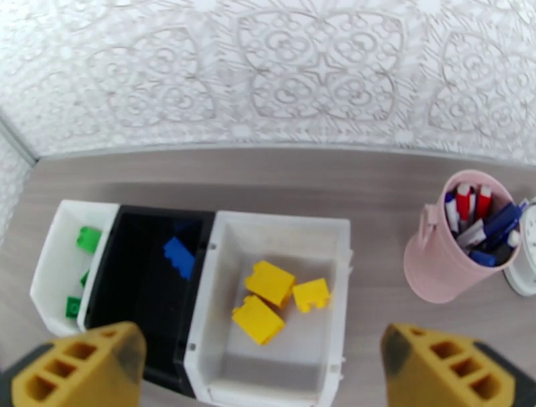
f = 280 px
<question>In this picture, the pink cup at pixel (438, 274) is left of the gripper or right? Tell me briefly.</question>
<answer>Right.</answer>
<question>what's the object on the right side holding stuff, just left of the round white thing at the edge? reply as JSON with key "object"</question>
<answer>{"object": "pink cup"}</answer>
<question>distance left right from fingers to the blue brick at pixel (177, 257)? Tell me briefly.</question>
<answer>For the blue brick at pixel (177, 257): 3.8 inches left.</answer>
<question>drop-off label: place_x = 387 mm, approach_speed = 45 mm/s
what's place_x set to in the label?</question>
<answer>387 mm</answer>
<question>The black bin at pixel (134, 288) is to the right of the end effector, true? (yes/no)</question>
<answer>No</answer>
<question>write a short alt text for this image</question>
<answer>A gripper's view of small bins of colored blocks on a table, with a cup of markers nearby.</answer>
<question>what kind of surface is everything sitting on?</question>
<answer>Everything sits on a grayish-brown tabletop with a faint wood-like grain.</answer>
